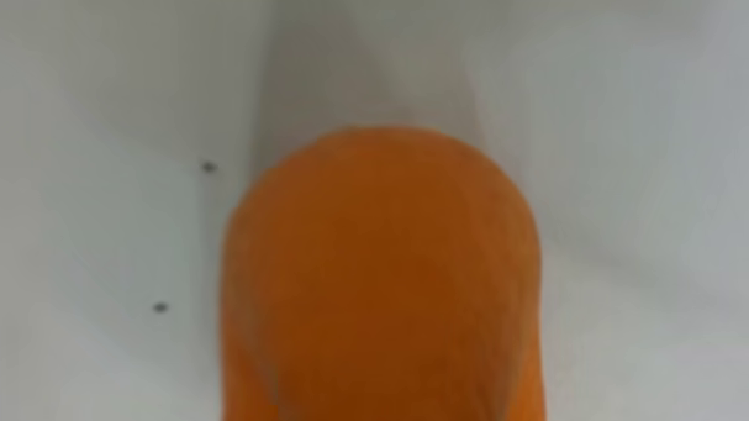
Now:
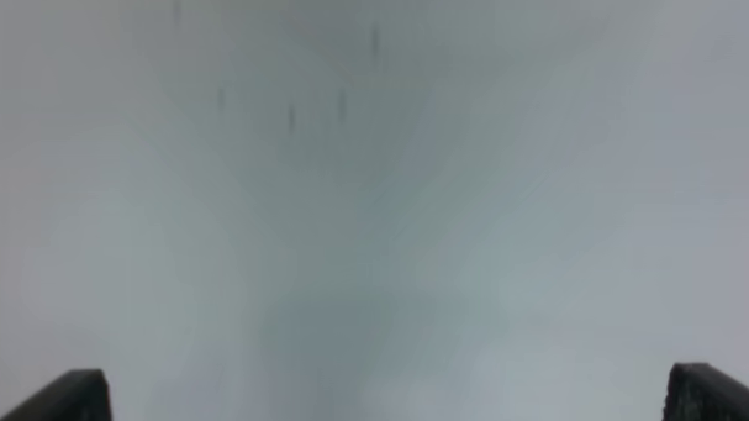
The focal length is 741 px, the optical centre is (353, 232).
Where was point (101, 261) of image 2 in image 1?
out of view
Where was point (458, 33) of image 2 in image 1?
[683, 270]
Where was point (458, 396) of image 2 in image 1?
out of view
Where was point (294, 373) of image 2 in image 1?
out of view
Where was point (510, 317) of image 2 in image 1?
out of view
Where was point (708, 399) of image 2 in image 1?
on the gripper
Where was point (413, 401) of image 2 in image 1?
out of view
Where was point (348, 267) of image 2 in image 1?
out of view
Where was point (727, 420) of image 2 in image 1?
on the gripper
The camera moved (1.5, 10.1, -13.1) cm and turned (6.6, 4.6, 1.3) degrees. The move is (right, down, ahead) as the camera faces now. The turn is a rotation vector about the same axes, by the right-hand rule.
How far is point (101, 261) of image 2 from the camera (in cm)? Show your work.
Match in image 1: out of view, so can't triangulate
Estimated depth: about 29.9 cm
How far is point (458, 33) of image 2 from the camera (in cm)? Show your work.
Match in image 1: (683, 270)
Lens distortion: small
With the camera's turn undone = (683, 270) rotated by (-6.6, -4.6, -1.3) degrees = (619, 347)
Shift in y = 347 - 33 = 314 px
Pixels from centre = 347 - 232 = 115 px
Depth = (focal length * move down - pixels from centre * move ahead) / shift = (741 * 10.1 - 115 * (-13.1)) / 314 = (7484.1 - (-1506.5)) / 314 = 8990.6 / 314 = 28.6 cm
